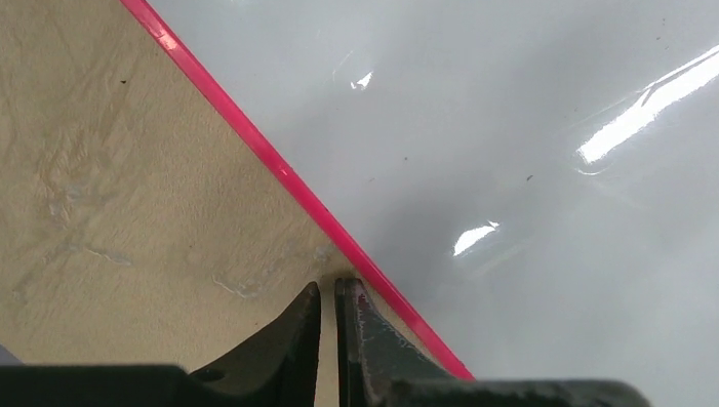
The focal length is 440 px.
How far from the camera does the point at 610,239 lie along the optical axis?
130 mm

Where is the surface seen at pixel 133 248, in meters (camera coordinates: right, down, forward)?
(-0.080, 0.016, 0.156)

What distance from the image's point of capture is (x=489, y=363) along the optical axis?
152 mm

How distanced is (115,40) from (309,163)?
67 mm

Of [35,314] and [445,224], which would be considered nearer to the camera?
[445,224]

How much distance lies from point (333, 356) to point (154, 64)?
0.115 m

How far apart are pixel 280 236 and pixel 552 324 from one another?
94 millimetres

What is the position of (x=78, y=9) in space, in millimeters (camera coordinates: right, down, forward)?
(-82, -56, 128)

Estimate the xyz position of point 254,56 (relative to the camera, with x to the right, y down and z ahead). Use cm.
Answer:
(-3.0, -4.1, 12.5)

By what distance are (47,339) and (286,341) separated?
143 mm

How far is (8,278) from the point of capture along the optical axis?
0.550ft

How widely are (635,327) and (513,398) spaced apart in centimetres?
13.5

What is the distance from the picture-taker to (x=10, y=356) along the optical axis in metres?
0.184

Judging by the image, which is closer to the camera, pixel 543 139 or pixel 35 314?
pixel 543 139

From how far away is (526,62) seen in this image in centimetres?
11.6

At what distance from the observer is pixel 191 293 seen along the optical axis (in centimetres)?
16.0

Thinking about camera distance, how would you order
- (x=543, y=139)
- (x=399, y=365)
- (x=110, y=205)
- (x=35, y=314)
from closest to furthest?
(x=399, y=365), (x=543, y=139), (x=110, y=205), (x=35, y=314)

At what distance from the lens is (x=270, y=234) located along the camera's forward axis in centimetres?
14.7

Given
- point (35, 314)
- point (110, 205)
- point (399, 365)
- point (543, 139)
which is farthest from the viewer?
point (35, 314)

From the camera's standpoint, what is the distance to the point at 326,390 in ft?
0.550

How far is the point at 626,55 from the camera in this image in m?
0.113

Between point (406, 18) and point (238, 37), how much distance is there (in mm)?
47

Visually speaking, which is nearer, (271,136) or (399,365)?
(399,365)
